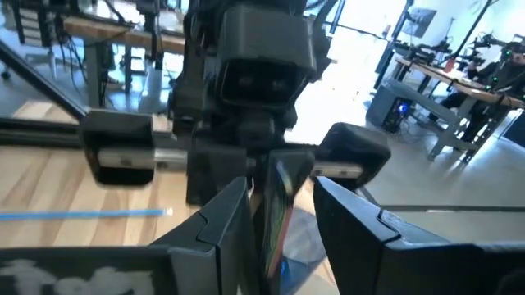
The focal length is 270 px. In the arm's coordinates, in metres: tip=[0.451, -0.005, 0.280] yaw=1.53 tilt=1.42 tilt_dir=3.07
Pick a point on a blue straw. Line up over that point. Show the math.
Blue straw: pixel (144, 212)
Where the gripper would land: (267, 251)
Offset right in the image ≈ -0.154 m
Offset up in the image ≈ 0.242 m
Image right, in the arm's axes = (cos(yaw), sin(yaw)) = (cos(1.53), sin(1.53)) = (0.041, 0.999)
Image up, in the arm's axes = (-sin(yaw), cos(yaw)) = (-0.999, 0.041)
Move = offset right × image right + offset up × image up = -0.154 × (0.041, 0.999) + 0.242 × (-0.999, 0.041) = (-0.248, -0.144) m
Target = tip + move = (0.451, -0.005) + (-0.248, -0.144) = (0.203, -0.149) m
Length of the move = √((-0.248)² + (-0.144)²) = 0.287 m
Lined up before moving (within 0.02 m)? 0.287 ≥ 0.02, so no
